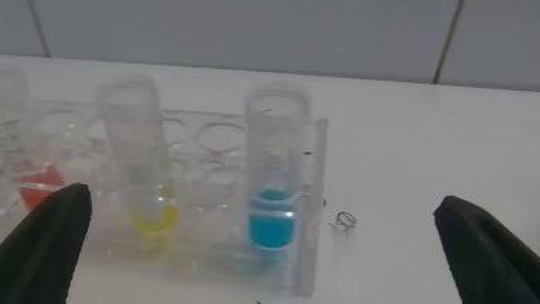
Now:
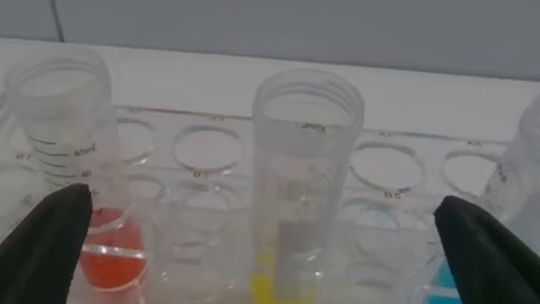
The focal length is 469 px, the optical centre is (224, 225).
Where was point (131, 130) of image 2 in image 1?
[61, 117]
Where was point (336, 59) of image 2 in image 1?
[257, 68]
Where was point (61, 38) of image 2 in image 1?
[47, 54]
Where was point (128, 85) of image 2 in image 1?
[94, 90]
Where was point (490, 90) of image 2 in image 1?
[376, 90]
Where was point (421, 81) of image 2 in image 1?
[322, 84]
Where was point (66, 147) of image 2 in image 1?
[1, 122]
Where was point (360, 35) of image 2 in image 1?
[273, 48]
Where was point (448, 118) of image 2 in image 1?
[334, 112]
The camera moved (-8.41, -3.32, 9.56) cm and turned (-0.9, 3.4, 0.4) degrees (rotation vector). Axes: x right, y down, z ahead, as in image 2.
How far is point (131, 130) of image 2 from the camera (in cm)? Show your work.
Same point in image 1: (61, 117)
Lens distortion: small
With the camera's turn undone = (61, 117) rotated by (0.9, -3.4, -0.4) degrees = (28, 108)
Disparity in x = 28 - 131 = -103 px
Pixels from centre = 28 - 224 = -196 px
Depth = (focal length * move right - pixels from centre * move ahead) / disparity = (469 * (-8.41) - (-196) * 9.56) / (-103) = (-3944.29 - (-1873.76)) / (-103) = -2070.53 / (-103) = 20.1 cm
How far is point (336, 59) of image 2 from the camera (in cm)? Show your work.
Same point in image 1: (257, 68)
Lens distortion: small
With the camera's turn undone = (257, 68) rotated by (0.9, -3.4, -0.4) degrees = (228, 60)
Disparity in x = 228 - 336 = -108 px
Pixels from centre = 228 - 224 = 4 px
Depth = (focal length * move right - pixels from centre * move ahead) / disparity = (469 * (-8.41) - 4 * 9.56) / (-108) = (-3944.29 - 38.24) / (-108) = -3982.53 / (-108) = 36.9 cm
